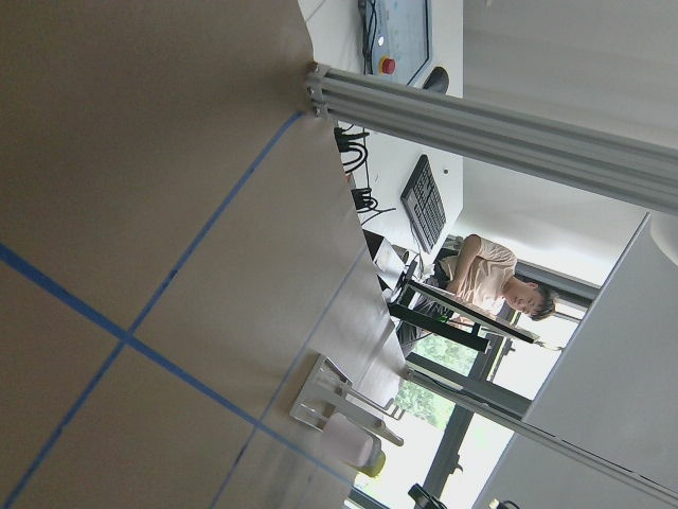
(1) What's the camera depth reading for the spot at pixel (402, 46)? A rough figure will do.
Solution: 99cm.
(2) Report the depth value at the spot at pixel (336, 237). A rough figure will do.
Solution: 88cm.
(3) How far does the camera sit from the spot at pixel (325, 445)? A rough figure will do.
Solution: 93cm.
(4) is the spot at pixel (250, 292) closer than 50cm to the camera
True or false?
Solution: False.
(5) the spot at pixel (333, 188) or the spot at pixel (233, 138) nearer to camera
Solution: The spot at pixel (233, 138).
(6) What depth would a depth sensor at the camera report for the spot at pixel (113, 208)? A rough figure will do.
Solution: 46cm.
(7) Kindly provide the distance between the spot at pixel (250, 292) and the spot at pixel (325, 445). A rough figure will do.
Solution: 39cm.
